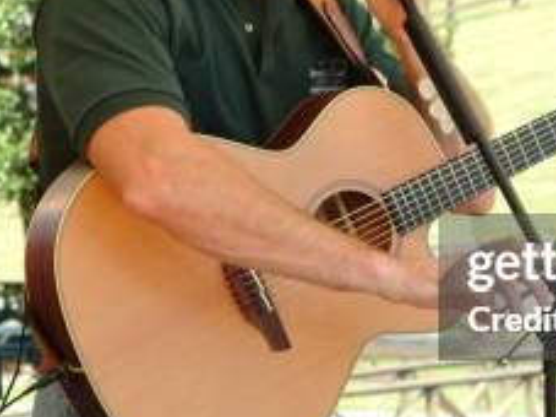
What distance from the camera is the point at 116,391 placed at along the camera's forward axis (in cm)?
403

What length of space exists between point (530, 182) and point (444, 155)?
91.5 feet

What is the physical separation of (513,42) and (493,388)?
16946mm

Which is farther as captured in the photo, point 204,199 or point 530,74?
point 530,74

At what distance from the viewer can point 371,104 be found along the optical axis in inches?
173

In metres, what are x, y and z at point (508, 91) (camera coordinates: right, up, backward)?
(2.84, 1.44, -34.48)

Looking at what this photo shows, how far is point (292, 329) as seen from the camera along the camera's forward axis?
424 cm

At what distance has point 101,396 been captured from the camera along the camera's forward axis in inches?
158

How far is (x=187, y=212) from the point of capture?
12.9ft

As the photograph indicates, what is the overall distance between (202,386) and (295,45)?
21.9 inches

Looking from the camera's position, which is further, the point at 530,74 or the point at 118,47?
the point at 530,74

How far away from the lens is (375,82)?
442 cm

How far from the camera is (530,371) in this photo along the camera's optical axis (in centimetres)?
1776

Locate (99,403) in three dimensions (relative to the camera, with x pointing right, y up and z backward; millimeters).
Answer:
(-255, -278, -4009)

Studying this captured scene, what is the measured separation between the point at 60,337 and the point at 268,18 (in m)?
0.60

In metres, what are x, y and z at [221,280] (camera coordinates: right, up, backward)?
(-0.08, -0.11, -4.18)

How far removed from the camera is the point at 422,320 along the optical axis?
4.38 metres

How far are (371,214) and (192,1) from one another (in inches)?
19.5

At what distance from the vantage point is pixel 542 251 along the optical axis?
416 centimetres

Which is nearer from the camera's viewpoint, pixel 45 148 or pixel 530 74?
pixel 45 148

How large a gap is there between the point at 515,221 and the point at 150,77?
69 centimetres
